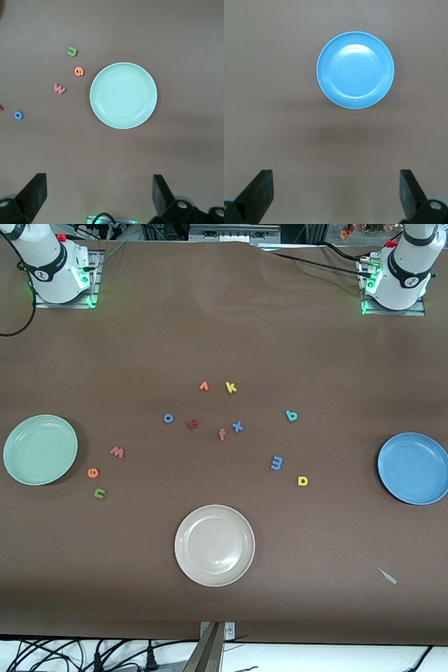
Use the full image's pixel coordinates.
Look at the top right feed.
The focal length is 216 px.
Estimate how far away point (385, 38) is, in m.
0.56
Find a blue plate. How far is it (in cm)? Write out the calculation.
Pixel: (355, 70)
Edge pixels: (316, 70), (394, 70)
Apparent span = 394 - 316 = 78 px
Actual span ≈ 19.9 cm
Distance = focal length * actual span / apparent span = 216 * 19.9 / 78 = 55.1 cm
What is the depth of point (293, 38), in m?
0.56
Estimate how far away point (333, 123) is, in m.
0.60
